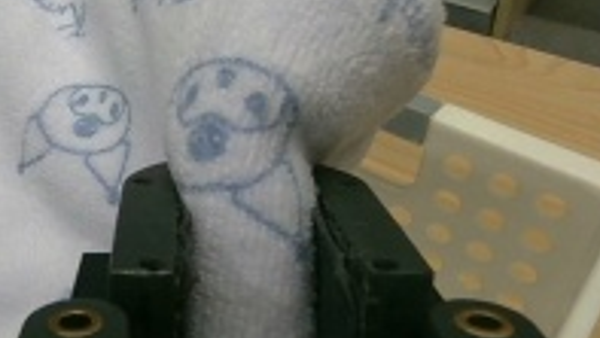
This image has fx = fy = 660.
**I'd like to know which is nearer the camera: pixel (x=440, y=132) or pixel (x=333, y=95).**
Pixel (x=333, y=95).

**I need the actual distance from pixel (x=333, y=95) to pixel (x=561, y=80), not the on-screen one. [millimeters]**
About 319 mm.

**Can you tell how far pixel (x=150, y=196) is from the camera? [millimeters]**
About 89 mm.

